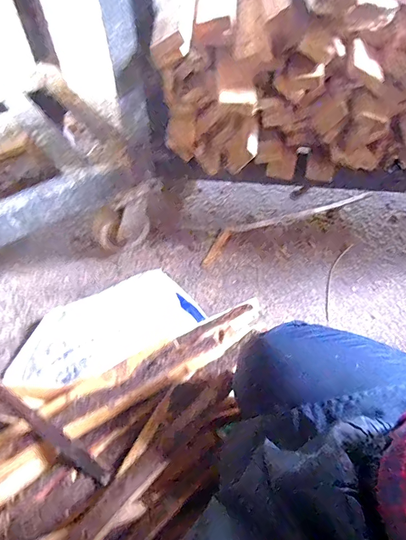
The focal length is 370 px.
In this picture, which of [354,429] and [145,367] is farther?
[145,367]

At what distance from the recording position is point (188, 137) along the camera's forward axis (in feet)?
2.547

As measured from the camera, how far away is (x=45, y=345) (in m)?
0.674

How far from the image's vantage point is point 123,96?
0.633 metres

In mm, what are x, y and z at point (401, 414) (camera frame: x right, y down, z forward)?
(180, 131, 318)

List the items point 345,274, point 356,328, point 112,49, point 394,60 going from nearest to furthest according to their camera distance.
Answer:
point 112,49 < point 394,60 < point 356,328 < point 345,274

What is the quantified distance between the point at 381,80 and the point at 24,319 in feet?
2.510

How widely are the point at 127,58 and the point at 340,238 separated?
22.97 inches

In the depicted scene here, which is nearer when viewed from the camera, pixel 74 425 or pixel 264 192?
pixel 74 425

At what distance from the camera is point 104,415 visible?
1.568 feet

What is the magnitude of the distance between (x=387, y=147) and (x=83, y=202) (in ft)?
1.978

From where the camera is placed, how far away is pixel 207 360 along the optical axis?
59.6 centimetres

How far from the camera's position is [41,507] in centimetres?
42.1

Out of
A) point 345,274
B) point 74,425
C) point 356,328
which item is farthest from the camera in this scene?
point 345,274

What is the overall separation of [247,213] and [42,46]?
1.924 ft

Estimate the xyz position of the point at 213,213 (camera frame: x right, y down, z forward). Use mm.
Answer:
(27, -135, 953)

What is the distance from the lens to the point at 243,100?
0.578 metres

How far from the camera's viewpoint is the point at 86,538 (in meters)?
0.378

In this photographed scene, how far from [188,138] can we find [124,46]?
22.1 cm

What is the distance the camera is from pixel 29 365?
64.9 cm

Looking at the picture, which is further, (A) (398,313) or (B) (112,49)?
(A) (398,313)

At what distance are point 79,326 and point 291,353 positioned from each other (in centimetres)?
45.5

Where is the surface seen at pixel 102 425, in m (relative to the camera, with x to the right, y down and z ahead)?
(-0.134, 0.208, 0.472)
